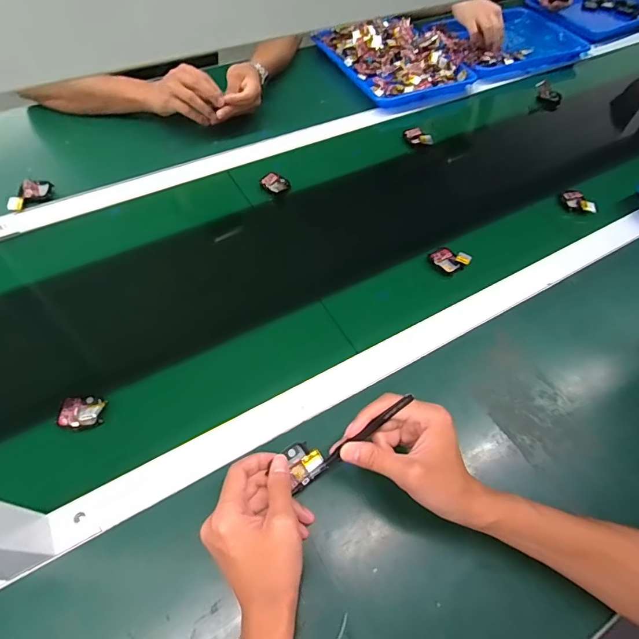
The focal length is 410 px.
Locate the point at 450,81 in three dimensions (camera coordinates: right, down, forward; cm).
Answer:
(27.9, -50.9, 87.2)

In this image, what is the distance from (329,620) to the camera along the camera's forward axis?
35.9 centimetres

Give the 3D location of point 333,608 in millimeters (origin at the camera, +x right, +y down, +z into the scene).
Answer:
(13, 257, 363)

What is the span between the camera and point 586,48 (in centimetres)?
96.3

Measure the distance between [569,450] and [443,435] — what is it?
0.628 ft

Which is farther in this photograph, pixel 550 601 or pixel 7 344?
pixel 7 344

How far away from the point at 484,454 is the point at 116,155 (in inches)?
28.52

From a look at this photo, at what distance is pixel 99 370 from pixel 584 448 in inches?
32.68

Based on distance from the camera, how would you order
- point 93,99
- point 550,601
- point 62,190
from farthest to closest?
point 93,99 → point 62,190 → point 550,601

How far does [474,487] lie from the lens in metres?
0.358

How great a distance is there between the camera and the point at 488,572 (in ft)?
1.282

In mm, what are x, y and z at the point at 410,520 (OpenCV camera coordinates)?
(89, 198, 402)

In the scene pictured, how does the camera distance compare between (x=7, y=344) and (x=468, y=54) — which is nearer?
(x=7, y=344)

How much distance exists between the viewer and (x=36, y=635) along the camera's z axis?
343 millimetres

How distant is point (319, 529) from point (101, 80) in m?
0.787

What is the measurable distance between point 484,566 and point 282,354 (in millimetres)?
386

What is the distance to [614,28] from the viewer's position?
3.407 feet

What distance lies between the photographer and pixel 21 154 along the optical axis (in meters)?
0.687

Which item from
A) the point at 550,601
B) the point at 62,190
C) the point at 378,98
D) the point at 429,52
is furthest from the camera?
the point at 429,52

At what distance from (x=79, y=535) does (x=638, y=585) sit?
488 mm

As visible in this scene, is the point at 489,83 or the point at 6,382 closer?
the point at 6,382

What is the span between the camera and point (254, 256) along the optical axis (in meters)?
0.865

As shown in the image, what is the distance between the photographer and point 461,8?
85.6 cm
